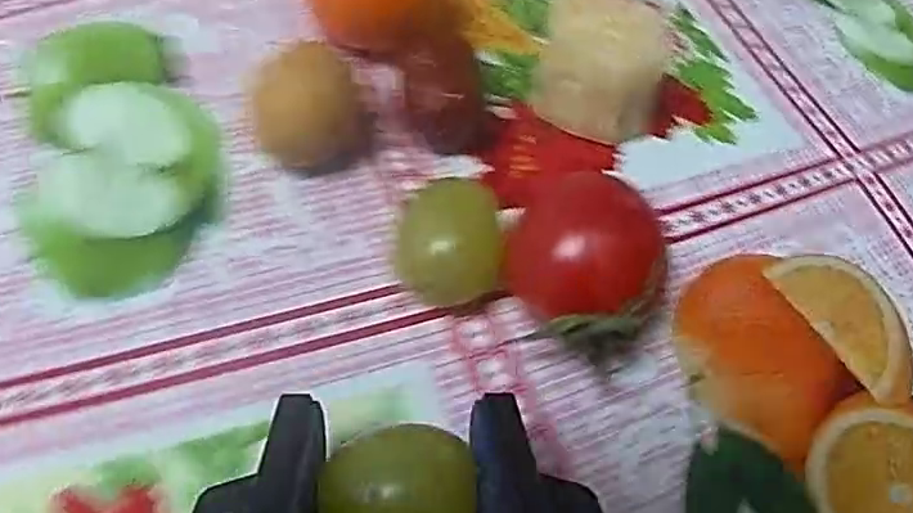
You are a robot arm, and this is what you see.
1. If the camera had to dodge the fuzzy brown kiwi, which way should it dodge, right or left?
right
2. Measured horizontally, which is nearer the right border of the photo: the shiny red tomato at (585, 246) or the fuzzy brown kiwi?
the shiny red tomato
3. With y growing downward, would a filter keeping objects whose y is greater than the y of the shiny red tomato at (585, 246) keep the fuzzy brown kiwi?
no
4. A scanner reads this picture one horizontal line at a time, beginning with the top line. Which of the fuzzy brown kiwi or the shiny red tomato at (585, 246) does it reach first?
the fuzzy brown kiwi
5. If you stuck a marker halfway between the wrinkled dark red fruit at (441, 90) and the shiny red tomato at (585, 246), which side of the marker would the shiny red tomato at (585, 246) be on, left or right?
right
